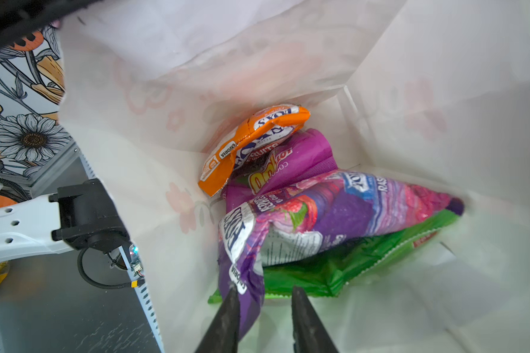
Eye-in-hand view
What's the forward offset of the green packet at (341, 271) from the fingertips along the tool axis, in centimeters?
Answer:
~2.8 cm.
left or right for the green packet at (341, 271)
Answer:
Right.
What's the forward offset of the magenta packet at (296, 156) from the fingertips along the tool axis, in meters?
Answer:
~0.117 m.
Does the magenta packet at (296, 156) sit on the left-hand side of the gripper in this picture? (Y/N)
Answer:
N.
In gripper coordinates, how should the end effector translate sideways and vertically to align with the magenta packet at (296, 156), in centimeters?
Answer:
Right 3.2 cm / up 2.5 cm.
